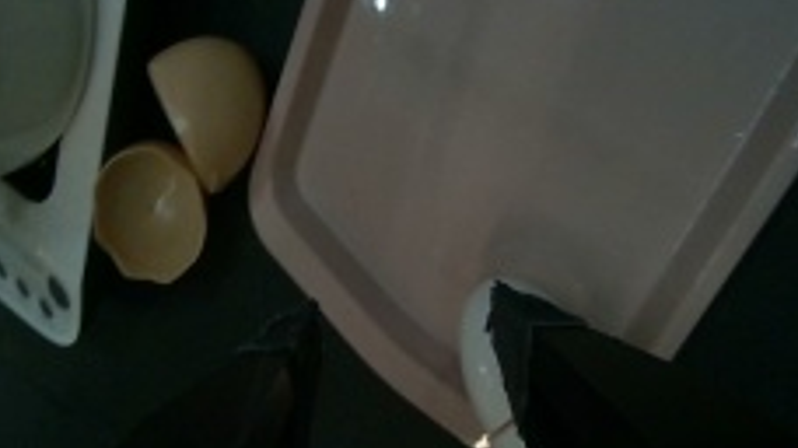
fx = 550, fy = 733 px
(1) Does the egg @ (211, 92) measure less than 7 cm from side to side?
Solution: Yes.
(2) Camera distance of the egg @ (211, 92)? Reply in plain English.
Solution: I'd say 18.4 cm.
